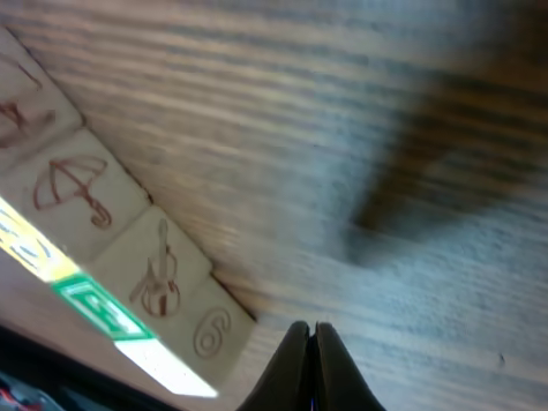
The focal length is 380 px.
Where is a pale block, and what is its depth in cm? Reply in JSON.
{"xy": [72, 189], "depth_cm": 10.1}
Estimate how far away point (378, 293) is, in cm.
10.6
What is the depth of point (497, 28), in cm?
5.6
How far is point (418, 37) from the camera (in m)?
0.06
